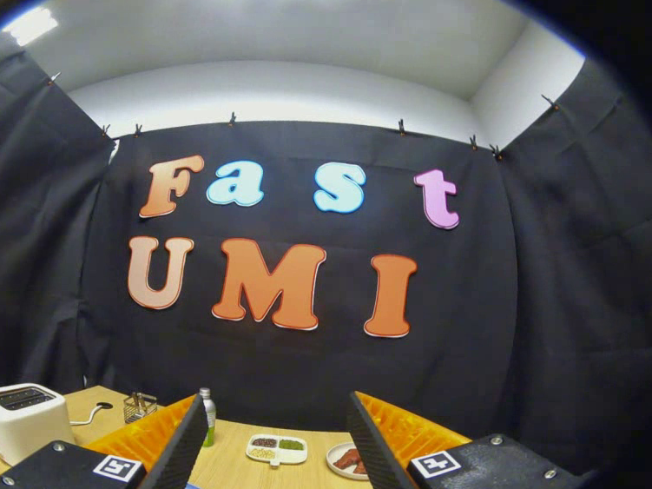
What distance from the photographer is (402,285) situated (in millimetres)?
941

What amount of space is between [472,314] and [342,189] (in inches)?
27.99

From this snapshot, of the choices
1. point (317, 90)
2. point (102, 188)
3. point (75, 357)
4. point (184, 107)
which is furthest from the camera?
point (317, 90)

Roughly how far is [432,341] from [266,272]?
63.5cm

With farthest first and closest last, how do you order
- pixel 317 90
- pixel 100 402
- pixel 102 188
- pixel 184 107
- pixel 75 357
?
pixel 317 90 > pixel 184 107 > pixel 102 188 > pixel 75 357 > pixel 100 402

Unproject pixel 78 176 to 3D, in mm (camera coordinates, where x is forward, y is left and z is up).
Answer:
(986, 1186, 454)

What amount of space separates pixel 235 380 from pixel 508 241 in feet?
3.97

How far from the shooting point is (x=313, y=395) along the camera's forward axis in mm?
805

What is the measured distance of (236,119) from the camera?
1.34m

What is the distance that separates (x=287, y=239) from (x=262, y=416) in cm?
71.8

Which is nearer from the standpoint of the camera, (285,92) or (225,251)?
(225,251)

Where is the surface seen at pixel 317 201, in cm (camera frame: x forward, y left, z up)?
(105.7, 2.9, 18.7)

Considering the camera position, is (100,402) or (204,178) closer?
(100,402)

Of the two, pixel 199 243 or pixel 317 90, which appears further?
pixel 317 90

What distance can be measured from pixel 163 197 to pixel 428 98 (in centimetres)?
231.2

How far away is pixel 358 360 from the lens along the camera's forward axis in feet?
2.79

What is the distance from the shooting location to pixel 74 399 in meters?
0.48

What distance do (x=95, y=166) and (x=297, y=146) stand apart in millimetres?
1076

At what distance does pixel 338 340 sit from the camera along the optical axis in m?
0.87

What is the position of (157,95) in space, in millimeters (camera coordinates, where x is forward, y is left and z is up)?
(1818, 1329, 1547)

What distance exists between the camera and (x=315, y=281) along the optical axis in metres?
0.94

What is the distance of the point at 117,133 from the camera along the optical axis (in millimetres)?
1337

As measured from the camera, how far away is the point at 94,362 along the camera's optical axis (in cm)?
83.2
